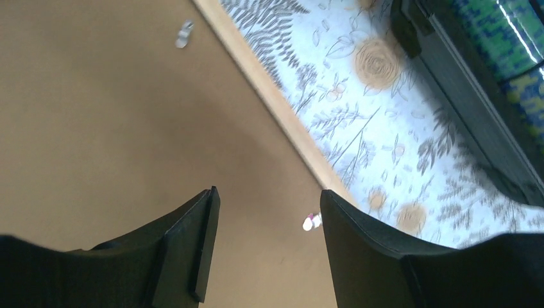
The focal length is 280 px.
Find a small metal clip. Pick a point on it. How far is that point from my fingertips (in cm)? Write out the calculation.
Where the fingertips would meet: pixel (269, 191), depth: about 14.9 cm
Small metal clip: pixel (184, 33), depth: about 21.6 cm
Ahead = object depth - fingertip depth = 21.6 - 14.9 = 6.7 cm
Right of the fingertips: about -6.8 cm
Down from the fingertips: about -11.6 cm
Distance = sqrt(ahead^2 + right^2 + down^2) = sqrt(6.7^2 + (-6.8)^2 + (-11.6)^2) = 15.0 cm
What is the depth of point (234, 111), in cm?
22.3
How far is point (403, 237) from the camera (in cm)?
8.1
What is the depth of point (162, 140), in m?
0.219
